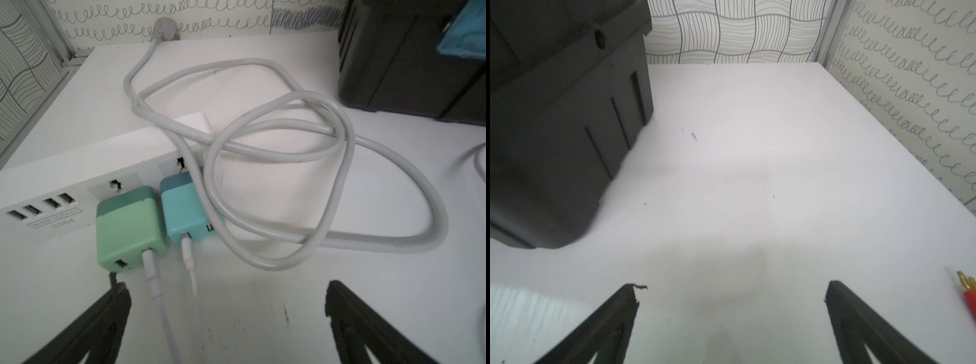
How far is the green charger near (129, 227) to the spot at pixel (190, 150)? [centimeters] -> Straight line: 6.6 centimetres.
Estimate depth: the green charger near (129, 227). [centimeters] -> Its depth is about 13.7 centimetres.
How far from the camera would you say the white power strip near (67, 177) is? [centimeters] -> 13.4 centimetres or so.
